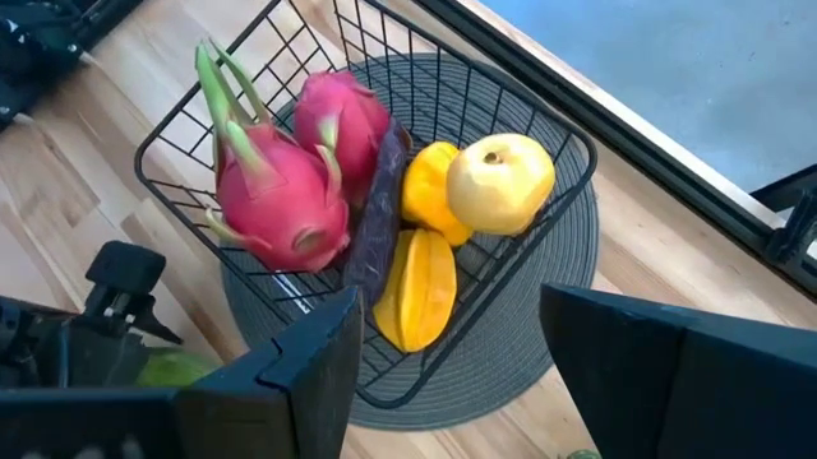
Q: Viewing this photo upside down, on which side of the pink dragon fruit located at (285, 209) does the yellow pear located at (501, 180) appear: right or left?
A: left
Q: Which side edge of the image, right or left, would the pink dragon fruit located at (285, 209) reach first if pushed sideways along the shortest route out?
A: left
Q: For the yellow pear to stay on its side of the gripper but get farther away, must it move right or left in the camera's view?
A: right
